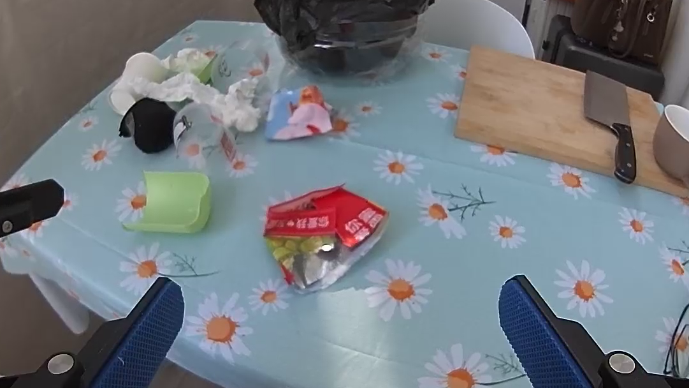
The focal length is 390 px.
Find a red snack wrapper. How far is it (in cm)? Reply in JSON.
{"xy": [321, 235], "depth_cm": 36.1}
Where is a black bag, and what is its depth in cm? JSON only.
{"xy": [350, 1], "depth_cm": 44.5}
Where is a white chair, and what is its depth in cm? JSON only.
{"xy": [471, 18], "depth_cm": 68.6}
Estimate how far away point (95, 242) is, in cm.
37.0
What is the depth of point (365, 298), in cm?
32.5
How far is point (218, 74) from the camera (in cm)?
59.9
